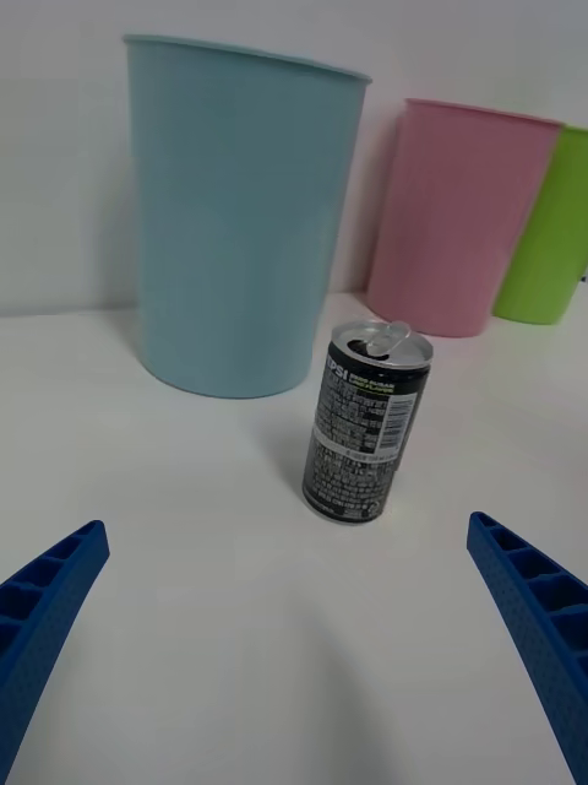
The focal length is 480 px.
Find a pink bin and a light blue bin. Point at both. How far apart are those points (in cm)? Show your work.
Pink bin: pixel (456, 200), depth: about 47.6 cm
Light blue bin: pixel (241, 187), depth: about 29.3 cm
Difference across the image: about 20.5 cm
Depth difference = 47.6 - 29.3 = 18.3 cm
Distance = sqrt(difference across the image^2 + depth difference^2) = sqrt(20.5^2 + 18.3^2) = 27.5 cm
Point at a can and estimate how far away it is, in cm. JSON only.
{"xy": [370, 396], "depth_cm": 23.1}
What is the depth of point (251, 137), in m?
0.278
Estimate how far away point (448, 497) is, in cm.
30.3
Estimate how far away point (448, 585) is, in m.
0.244
